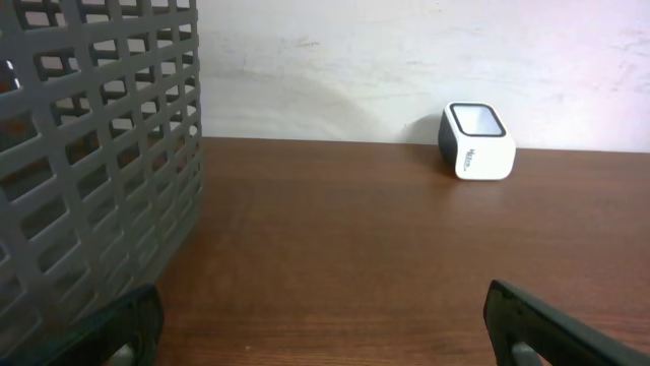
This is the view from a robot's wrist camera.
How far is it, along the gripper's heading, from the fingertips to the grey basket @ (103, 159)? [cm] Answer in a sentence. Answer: Ignoring sideways offset, the grey basket @ (103, 159) is ahead of the fingertips along the approach axis by 11.7 cm.
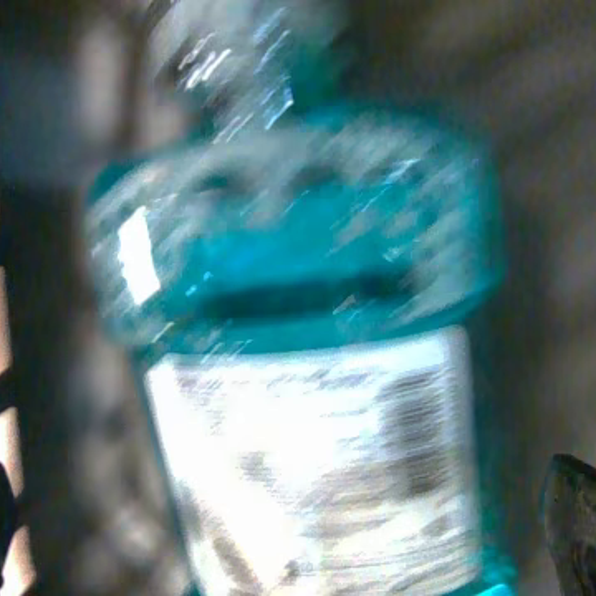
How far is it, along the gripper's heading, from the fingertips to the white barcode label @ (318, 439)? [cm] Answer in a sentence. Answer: Ignoring sideways offset, the white barcode label @ (318, 439) is ahead of the fingertips along the approach axis by 0.9 cm.
